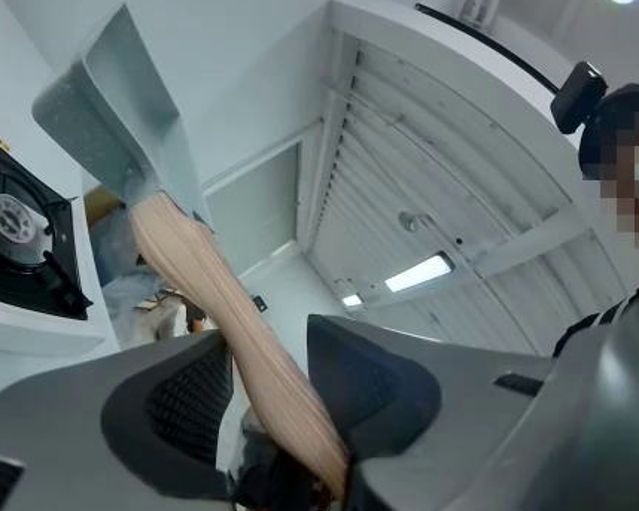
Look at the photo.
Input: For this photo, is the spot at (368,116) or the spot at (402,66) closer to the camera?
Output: The spot at (402,66).
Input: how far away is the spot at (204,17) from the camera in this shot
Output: 1.9 ft.
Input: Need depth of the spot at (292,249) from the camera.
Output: 17.2 ft.
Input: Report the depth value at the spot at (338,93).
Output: 5.2 ft.
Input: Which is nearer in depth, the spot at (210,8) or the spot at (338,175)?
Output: The spot at (210,8).
